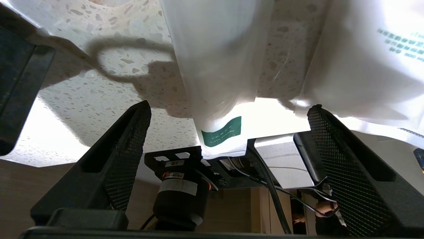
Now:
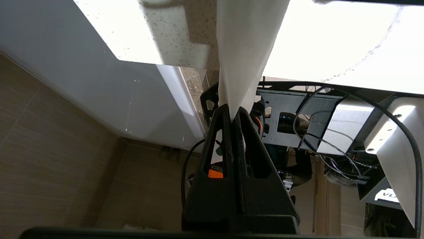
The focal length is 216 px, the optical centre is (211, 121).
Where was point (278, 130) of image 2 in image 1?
[231, 176]
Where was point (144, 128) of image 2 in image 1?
hidden
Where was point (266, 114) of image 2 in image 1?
[206, 165]
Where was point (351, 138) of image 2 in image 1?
[303, 169]
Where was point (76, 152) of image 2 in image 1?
[128, 213]
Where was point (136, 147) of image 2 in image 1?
hidden
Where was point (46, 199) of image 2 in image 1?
out of view
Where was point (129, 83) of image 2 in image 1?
hidden
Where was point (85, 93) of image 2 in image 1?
hidden
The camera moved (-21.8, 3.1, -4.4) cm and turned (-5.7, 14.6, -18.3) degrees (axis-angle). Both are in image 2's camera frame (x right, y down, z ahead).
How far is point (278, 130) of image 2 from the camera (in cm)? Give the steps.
In image 1: (231, 176)
Lens distortion: small
With the camera's turn undone = (231, 176) rotated by (5.7, -14.6, 18.3) degrees = (162, 149)
Disparity in x = 162 - 278 = -116 px
Pixels from centre = 162 - 211 = -49 px
Depth = (focal length * move right - pixels from centre * move ahead) / disparity = (216 * (-21.8) - (-49) * (-4.4)) / (-116) = (-4708.8 - 215.6) / (-116) = -4924.4 / (-116) = 42.5 cm
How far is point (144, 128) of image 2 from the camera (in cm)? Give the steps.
In image 1: hidden, so can't triangulate
Depth by eye ~ 131.1 cm
